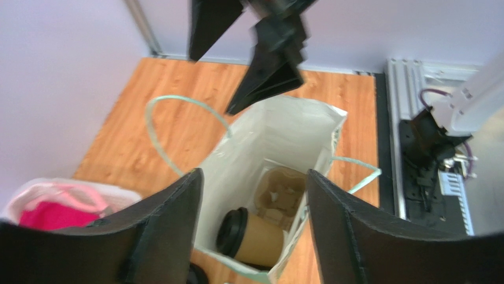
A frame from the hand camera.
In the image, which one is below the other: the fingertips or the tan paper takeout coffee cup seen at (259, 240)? The tan paper takeout coffee cup seen at (259, 240)
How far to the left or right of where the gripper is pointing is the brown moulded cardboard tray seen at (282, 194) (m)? 0.052 meters to the right
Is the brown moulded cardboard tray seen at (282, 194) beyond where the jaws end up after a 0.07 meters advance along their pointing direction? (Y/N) Y
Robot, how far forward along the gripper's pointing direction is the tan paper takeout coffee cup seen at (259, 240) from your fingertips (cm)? Around 5.6 centimeters
